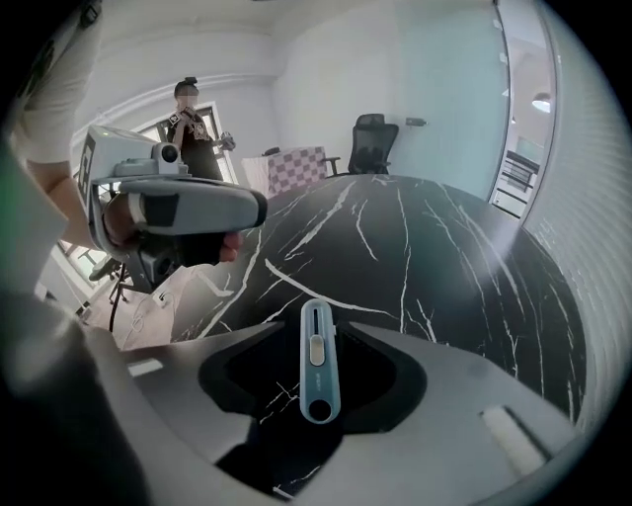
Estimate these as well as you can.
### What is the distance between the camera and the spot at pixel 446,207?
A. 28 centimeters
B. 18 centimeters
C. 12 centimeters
A.

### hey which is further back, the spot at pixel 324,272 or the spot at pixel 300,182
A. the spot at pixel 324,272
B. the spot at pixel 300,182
B.

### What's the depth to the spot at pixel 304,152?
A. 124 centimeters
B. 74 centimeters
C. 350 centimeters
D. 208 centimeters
A.

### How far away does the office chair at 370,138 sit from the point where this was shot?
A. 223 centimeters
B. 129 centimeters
B.

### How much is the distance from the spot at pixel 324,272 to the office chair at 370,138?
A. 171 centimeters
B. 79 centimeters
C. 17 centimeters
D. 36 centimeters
A.

